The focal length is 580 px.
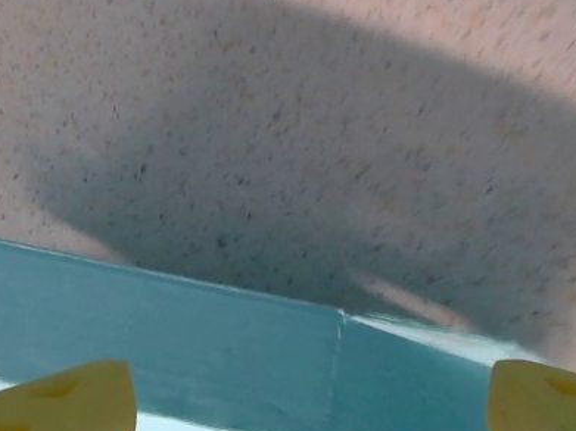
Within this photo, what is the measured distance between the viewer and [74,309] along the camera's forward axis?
15.7 cm

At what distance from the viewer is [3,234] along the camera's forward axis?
36.7 cm

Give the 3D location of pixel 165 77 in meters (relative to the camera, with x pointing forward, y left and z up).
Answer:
(0.324, 0.069, 0.079)

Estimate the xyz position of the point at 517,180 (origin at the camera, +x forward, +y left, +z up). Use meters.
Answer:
(0.257, -0.104, 0.016)

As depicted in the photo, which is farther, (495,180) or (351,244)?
(351,244)

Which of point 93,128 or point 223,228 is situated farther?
point 93,128

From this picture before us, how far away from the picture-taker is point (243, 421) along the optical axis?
0.138 metres

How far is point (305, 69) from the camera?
29.4 centimetres

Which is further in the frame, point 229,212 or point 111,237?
point 111,237

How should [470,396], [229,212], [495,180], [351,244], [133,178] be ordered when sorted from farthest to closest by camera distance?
[133,178]
[229,212]
[351,244]
[495,180]
[470,396]

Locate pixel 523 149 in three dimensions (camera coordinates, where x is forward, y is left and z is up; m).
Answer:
(0.256, -0.107, 0.030)

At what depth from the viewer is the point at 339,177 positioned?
0.287 metres

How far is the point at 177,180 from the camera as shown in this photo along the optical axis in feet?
1.054

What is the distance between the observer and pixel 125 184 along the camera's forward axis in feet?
1.094

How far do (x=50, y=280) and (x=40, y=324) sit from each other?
0.046 feet

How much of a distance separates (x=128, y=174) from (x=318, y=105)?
0.119 m

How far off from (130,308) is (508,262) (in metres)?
0.174

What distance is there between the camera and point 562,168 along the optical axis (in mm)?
251

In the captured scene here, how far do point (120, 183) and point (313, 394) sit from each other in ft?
0.744

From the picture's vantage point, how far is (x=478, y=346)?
0.864 feet

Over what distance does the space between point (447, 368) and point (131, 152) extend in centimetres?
23.4

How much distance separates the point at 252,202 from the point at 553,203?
146 millimetres

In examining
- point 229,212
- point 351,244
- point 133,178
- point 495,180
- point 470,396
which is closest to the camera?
point 470,396
